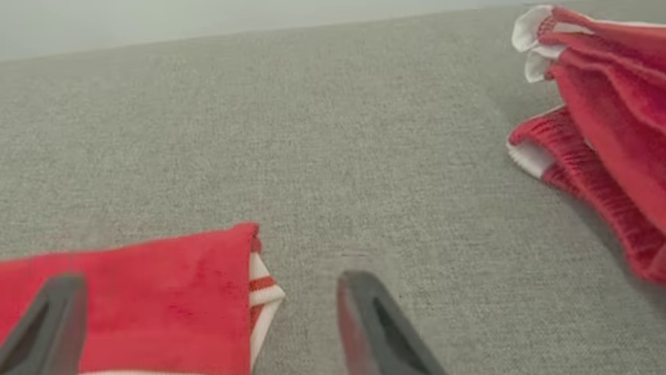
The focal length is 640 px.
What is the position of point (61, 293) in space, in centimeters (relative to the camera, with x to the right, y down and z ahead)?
(-4.2, 1.7, 9.4)

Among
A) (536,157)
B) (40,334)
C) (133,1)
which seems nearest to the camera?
(40,334)

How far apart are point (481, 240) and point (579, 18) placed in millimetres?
78

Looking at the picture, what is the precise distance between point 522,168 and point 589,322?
0.072 metres

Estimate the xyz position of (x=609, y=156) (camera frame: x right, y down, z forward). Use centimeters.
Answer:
(8.1, -0.9, 20.3)

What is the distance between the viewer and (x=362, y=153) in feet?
0.832

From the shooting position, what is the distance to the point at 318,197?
0.232 meters

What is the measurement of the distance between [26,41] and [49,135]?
0.930 ft

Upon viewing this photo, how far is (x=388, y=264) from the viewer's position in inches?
8.10

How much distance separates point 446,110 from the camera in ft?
0.917

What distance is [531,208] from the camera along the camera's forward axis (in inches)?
8.92

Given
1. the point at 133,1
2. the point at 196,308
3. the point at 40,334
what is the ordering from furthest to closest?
1. the point at 133,1
2. the point at 196,308
3. the point at 40,334

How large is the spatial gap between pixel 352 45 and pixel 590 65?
0.486 feet

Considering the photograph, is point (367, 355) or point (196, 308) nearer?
point (367, 355)

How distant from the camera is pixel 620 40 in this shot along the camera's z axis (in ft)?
0.671

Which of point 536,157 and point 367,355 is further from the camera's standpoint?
point 536,157

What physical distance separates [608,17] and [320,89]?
17.7 cm

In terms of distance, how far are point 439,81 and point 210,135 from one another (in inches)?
4.26

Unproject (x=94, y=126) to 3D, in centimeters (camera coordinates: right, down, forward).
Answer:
(-10.8, -2.7, 27.7)

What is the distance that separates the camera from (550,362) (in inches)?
7.01

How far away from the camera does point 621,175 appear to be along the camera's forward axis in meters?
0.198

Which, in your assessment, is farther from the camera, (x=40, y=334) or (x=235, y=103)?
(x=235, y=103)

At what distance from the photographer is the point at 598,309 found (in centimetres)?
19.2
